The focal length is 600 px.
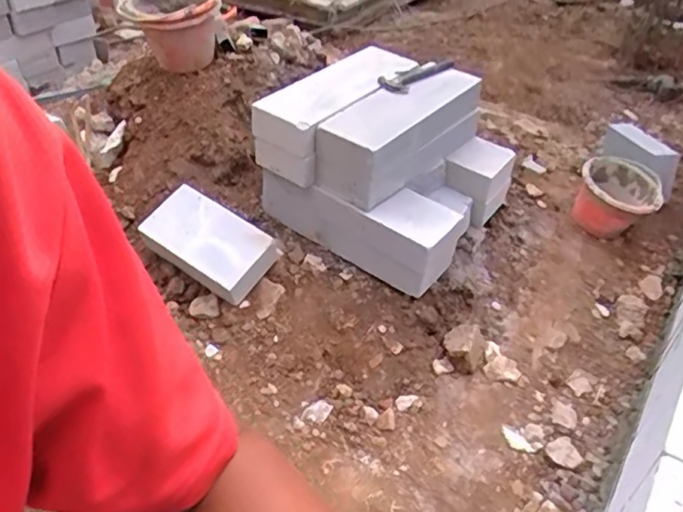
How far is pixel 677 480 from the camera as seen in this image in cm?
100.6

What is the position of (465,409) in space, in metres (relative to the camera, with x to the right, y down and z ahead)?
(0.330, 0.407, 1.593)

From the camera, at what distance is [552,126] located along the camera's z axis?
2602mm

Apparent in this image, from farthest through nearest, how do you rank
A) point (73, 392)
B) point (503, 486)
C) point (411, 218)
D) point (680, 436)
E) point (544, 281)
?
point (544, 281) → point (411, 218) → point (503, 486) → point (680, 436) → point (73, 392)

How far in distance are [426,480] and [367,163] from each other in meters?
0.802

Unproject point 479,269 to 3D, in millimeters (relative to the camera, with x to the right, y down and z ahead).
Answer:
(432, 44, 1883)

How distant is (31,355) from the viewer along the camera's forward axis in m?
0.224

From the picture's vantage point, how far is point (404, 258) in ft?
5.333

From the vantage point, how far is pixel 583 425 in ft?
5.196

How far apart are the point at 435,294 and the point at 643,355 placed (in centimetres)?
65.0

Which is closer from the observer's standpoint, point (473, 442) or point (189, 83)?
point (473, 442)

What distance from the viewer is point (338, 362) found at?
1.617 meters

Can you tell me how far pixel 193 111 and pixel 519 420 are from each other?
127.6 cm

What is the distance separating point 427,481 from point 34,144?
1385mm

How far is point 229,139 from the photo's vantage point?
1.834 metres

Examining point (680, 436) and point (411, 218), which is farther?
point (411, 218)

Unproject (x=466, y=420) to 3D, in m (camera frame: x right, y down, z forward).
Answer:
(0.328, 0.430, 1.576)

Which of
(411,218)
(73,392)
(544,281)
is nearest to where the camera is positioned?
(73,392)

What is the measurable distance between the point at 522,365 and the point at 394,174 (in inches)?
25.61

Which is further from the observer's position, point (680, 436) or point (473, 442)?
point (473, 442)

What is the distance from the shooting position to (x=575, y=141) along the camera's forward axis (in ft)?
8.784

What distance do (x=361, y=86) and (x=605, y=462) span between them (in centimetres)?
117.0

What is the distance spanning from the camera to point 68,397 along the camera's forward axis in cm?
24.9
